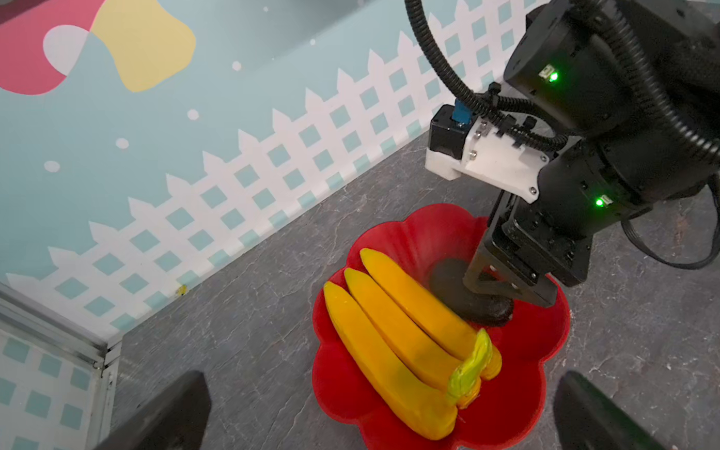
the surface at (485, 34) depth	60.8 cm.
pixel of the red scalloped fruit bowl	(511, 411)
